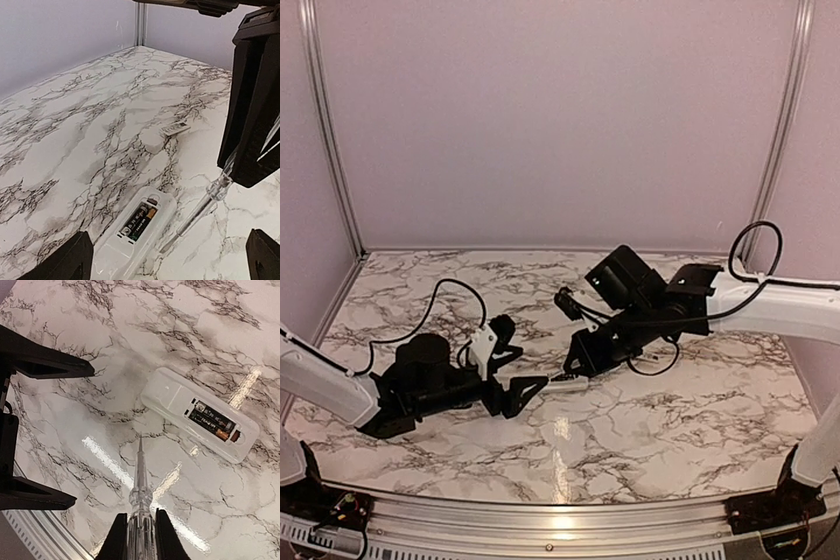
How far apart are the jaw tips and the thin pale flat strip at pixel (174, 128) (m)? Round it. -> 0.29
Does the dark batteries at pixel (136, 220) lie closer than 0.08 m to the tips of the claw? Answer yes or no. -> no
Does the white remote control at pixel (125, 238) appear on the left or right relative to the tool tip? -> left
